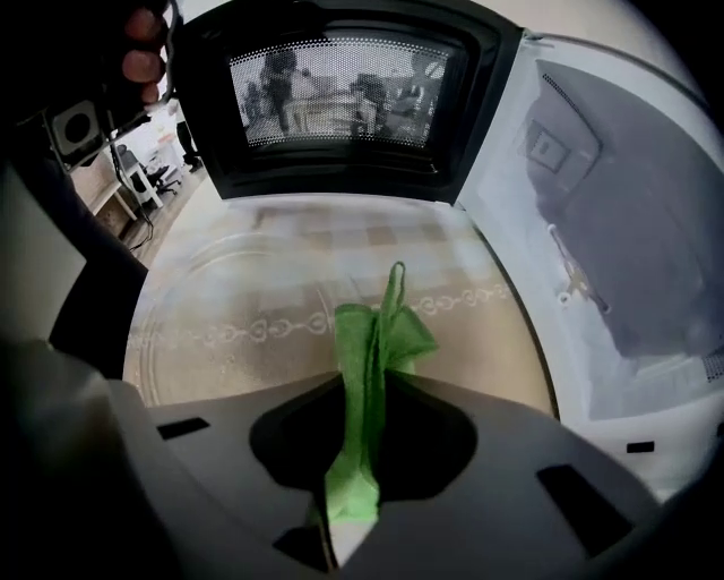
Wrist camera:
Along the camera's viewing axis, the surface at (275, 258) is 16.7 centimeters out.
The distance from the camera to the surface at (332, 325) is 13.8 centimeters.
Measured from the camera, the surface at (318, 307) is 14.5 centimeters away.
In camera coordinates, the plate located at (249, 300) has a depth of 14.1 centimeters.
